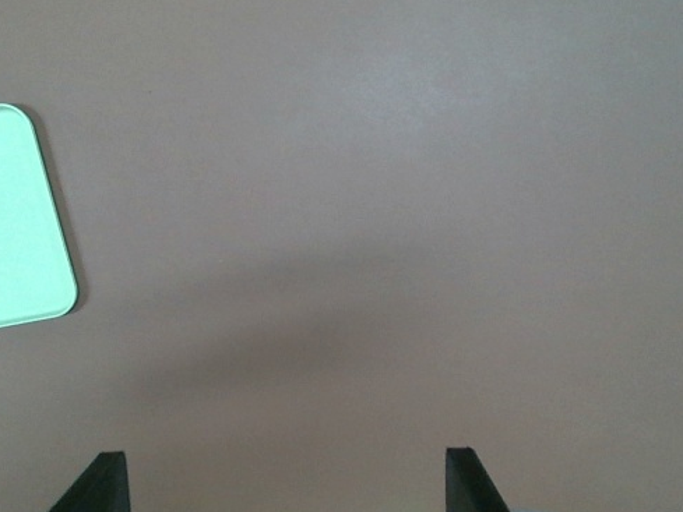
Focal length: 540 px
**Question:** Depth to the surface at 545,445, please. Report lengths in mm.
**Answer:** approximately 691 millimetres

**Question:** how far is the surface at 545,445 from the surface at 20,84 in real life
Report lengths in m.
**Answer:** approximately 0.785 metres

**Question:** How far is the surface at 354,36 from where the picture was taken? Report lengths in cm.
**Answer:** approximately 61.1 centimetres

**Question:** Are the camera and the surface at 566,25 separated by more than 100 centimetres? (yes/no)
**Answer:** no

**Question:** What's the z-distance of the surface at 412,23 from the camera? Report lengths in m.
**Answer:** approximately 0.607 metres

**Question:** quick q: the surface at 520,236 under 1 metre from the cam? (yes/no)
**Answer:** yes

